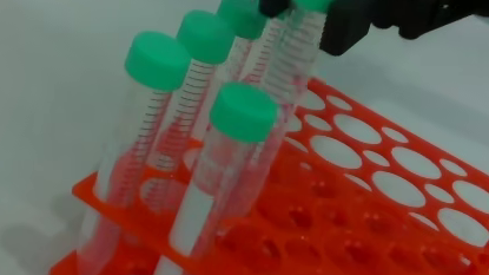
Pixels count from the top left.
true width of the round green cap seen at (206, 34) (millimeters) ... 19
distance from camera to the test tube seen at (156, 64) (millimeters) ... 229
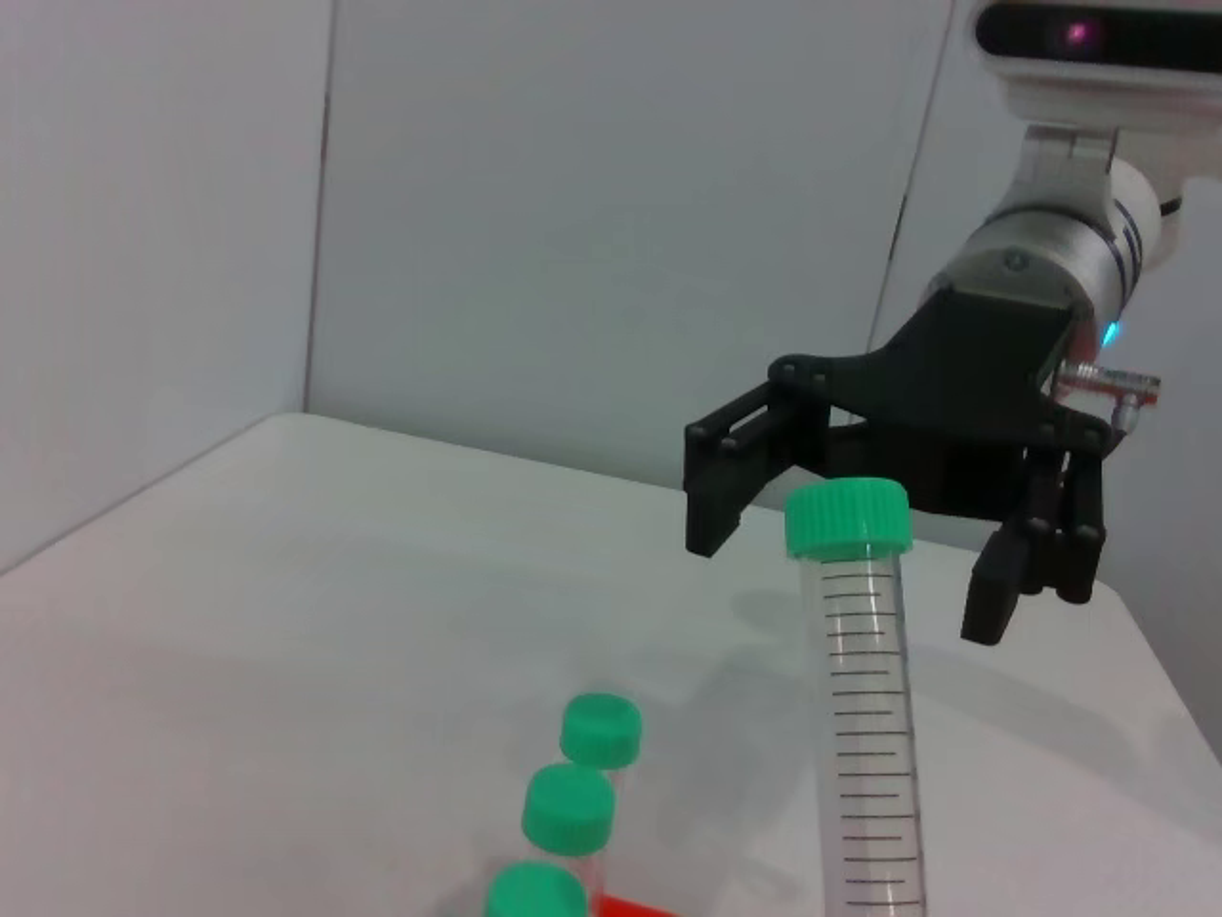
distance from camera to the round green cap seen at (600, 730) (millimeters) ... 293
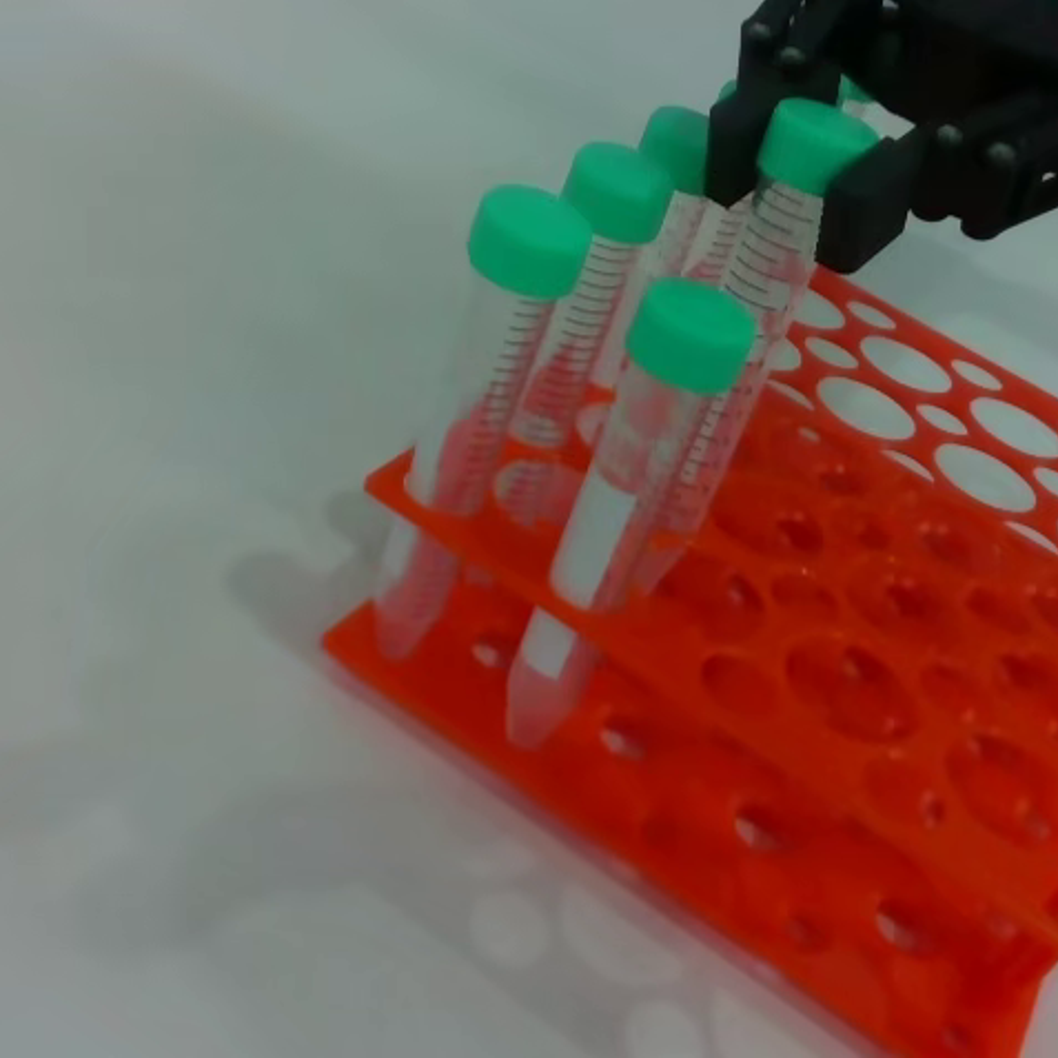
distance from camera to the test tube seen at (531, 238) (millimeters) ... 228
